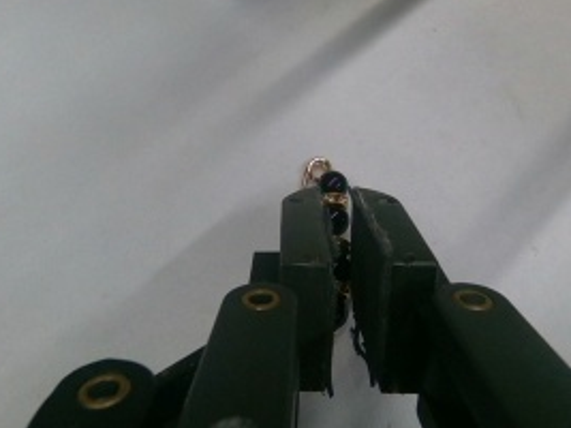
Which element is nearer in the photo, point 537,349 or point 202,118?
point 537,349

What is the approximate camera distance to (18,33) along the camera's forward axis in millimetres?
134

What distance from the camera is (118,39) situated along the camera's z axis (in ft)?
0.441

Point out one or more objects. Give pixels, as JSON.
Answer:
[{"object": "small gold ring", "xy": [315, 165]}]

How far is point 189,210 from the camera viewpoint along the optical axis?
4.57 inches

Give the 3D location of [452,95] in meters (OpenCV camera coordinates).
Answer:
(0.047, -0.033, 0.130)

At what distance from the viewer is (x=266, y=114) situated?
12.6cm

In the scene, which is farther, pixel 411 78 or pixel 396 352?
pixel 411 78

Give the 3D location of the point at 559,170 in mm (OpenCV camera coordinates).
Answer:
(73, -12, 122)

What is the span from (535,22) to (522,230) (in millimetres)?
69

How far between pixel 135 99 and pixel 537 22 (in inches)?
4.78

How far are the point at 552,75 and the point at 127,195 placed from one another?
12.3 cm

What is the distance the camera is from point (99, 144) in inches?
4.81

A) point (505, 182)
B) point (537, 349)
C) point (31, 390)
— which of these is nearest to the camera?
point (537, 349)

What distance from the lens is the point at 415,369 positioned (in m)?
0.078

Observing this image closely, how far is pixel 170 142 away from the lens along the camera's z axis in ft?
0.403

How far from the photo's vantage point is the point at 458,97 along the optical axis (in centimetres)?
13.0

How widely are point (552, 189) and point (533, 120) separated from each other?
2.1 centimetres
